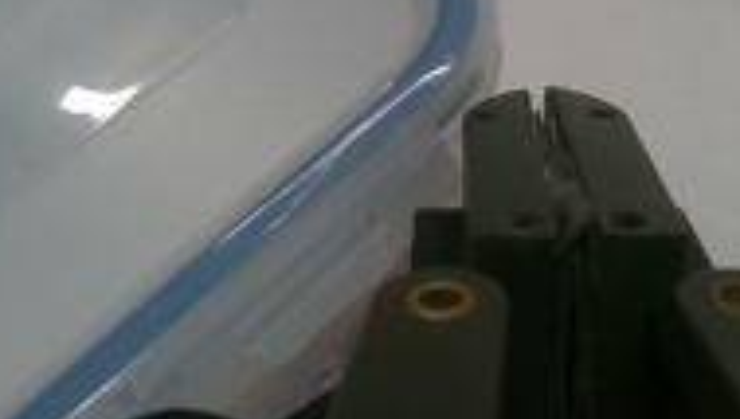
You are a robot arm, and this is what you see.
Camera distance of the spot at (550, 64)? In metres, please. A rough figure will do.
About 0.17 m from the camera.
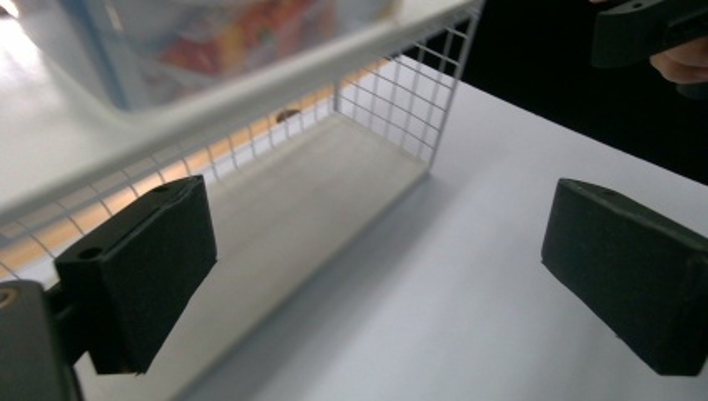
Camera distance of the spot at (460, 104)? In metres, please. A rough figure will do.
About 0.56 m from the camera.
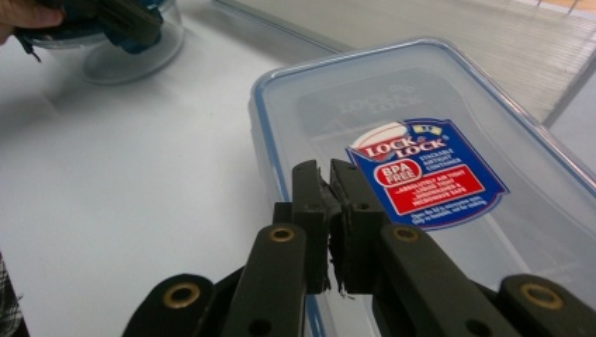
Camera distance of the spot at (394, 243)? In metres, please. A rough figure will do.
About 0.07 m from the camera.
